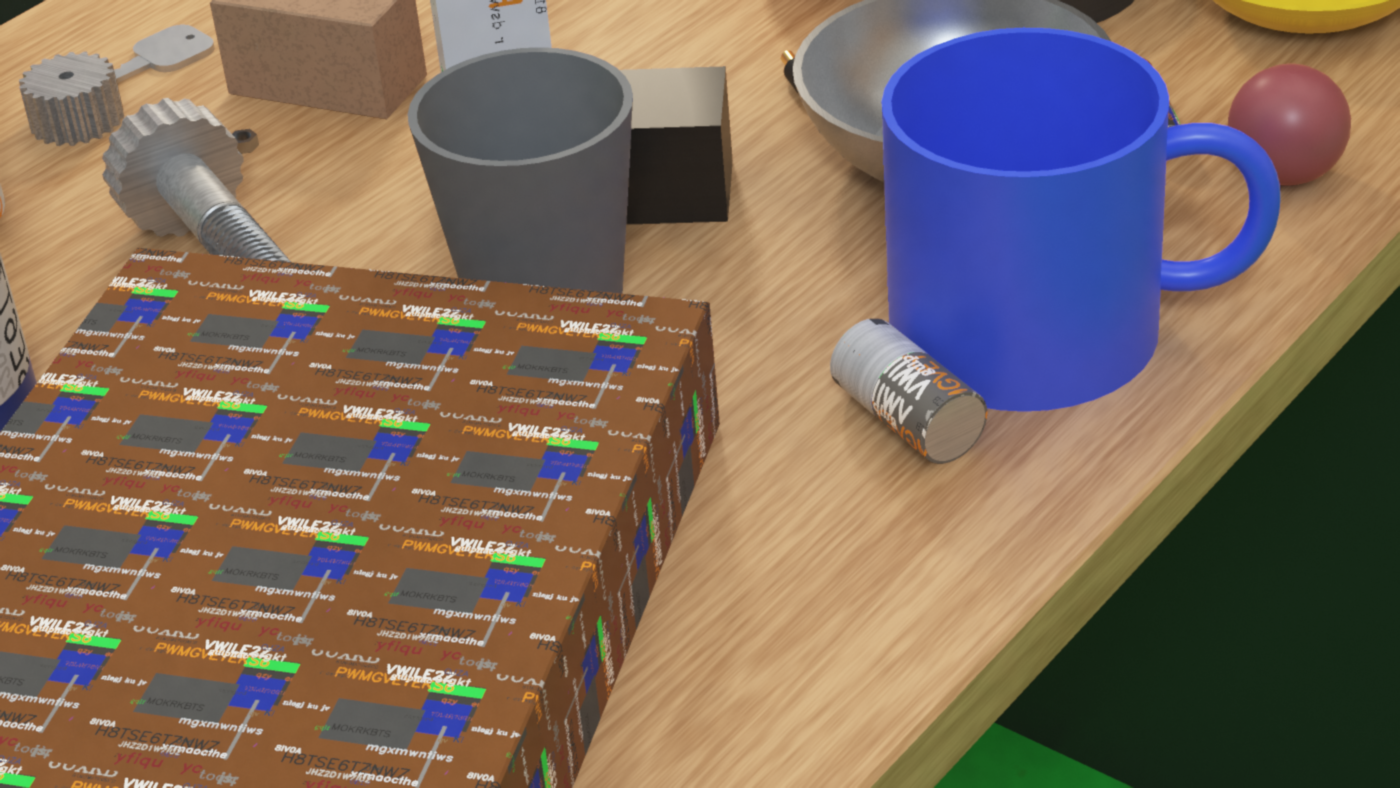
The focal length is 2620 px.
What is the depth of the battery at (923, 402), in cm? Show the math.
Actual size ≈ 5.6 cm
Edge pixels: (843, 335), (973, 444)
Size in the image = √((973 - 843)² + (444 - 335)²) = 170 px
Depth = focal length · actual size / size in the image = 2620 · 5.6 / 170 = 86.3 cm
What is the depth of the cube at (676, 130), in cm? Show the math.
Actual size ≈ 5.6 cm
Edge pixels: (674, 68), (680, 222)
Size in the image = √((680 - 674)² + (222 - 68)²) = 154 px
Depth = focal length · actual size / size in the image = 2620 · 5.6 / 154 = 95.3 cm
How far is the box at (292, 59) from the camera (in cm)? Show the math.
Actual size ≈ 8.0 cm
Edge pixels: (221, 59), (424, 59)
Size in the image = 424 - 221 = 203 px
Depth = focal length · actual size / size in the image = 2620 · 8.0 / 203 = 103.3 cm
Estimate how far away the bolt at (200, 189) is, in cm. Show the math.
Actual size ≈ 4.2 cm
Edge pixels: (133, 220), (240, 172)
Size in the image = √((240 - 133)² + (220 - 172)²) = 117 px
Depth = focal length · actual size / size in the image = 2620 · 4.2 / 117 = 94.1 cm
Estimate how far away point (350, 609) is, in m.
0.714
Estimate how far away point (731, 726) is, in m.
0.739
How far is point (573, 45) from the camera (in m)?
1.050
